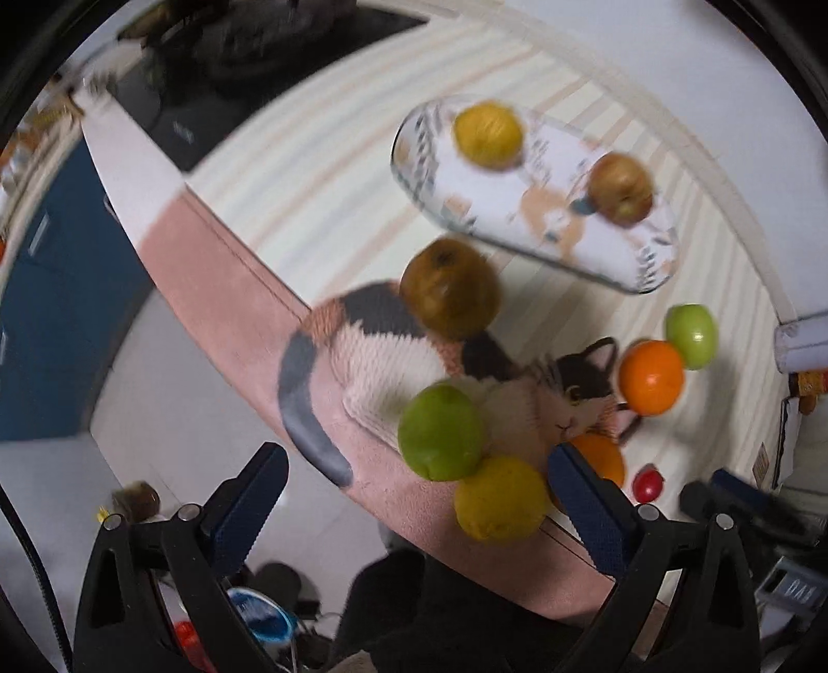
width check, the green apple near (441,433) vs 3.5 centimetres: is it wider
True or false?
true
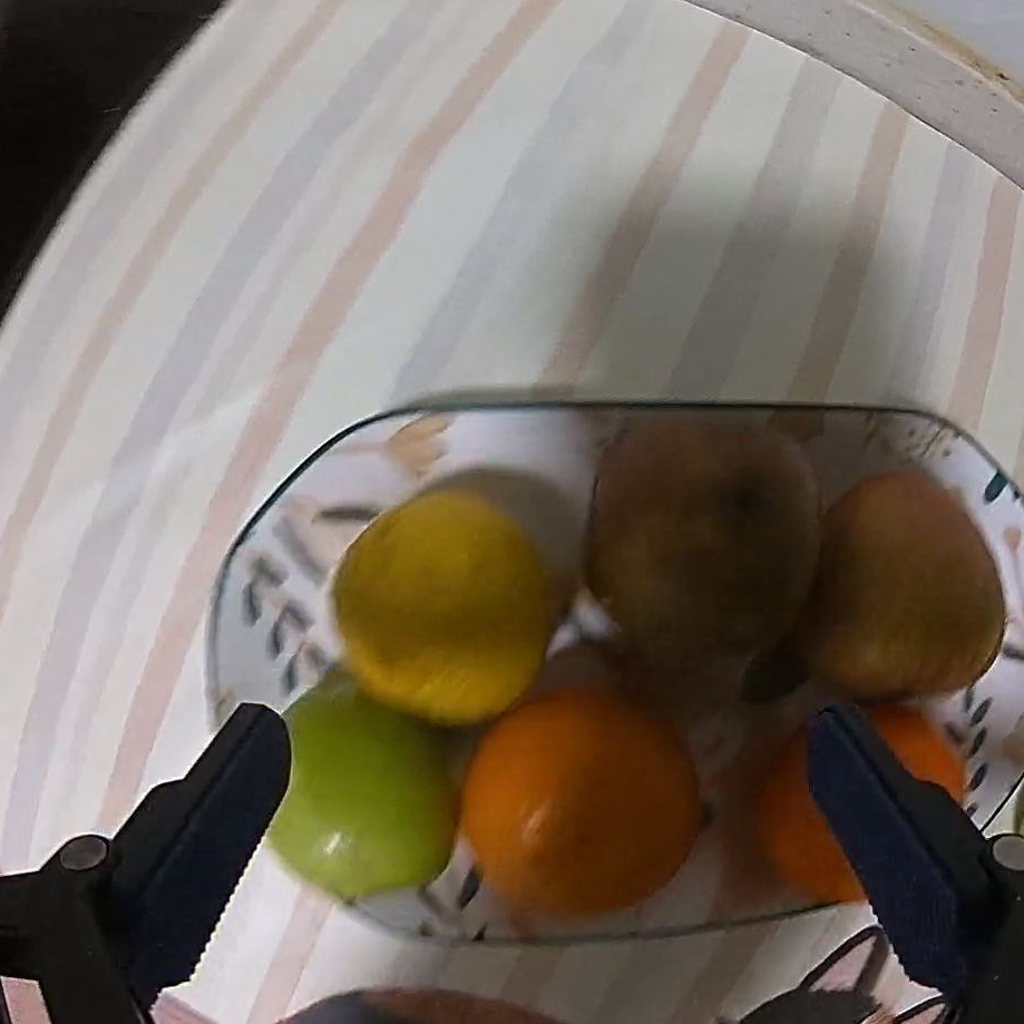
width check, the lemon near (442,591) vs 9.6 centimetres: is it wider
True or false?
false
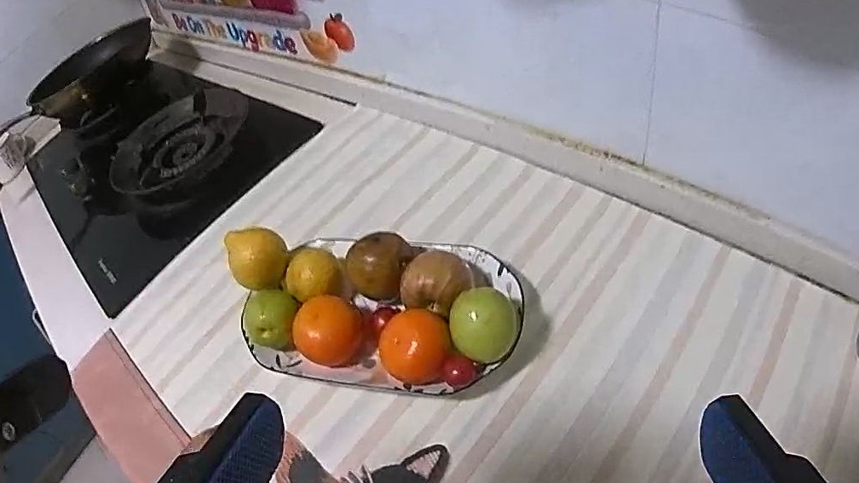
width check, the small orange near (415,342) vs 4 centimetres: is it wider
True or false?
true
